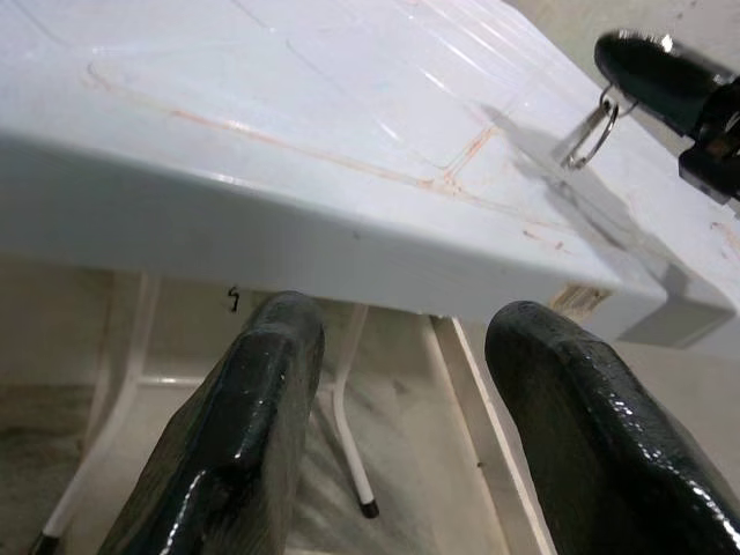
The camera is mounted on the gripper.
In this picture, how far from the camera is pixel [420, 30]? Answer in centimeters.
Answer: 38.6
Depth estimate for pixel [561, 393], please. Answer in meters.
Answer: 0.071
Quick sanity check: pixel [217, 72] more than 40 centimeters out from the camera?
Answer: no
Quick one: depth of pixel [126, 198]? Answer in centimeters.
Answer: 12.9
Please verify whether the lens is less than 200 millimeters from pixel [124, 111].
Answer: yes
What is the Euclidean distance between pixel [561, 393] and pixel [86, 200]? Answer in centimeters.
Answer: 12.6
